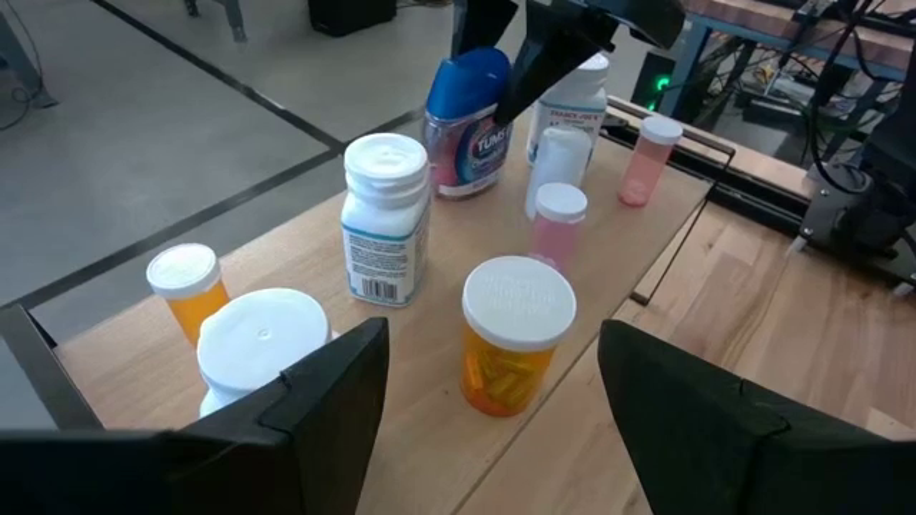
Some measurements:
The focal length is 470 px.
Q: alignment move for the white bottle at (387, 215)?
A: Left 4.6 cm; up 0.1 cm.
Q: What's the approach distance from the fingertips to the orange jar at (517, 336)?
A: ~5.5 cm.
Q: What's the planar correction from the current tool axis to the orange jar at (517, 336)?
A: Right 1.0 cm; down 2.9 cm.
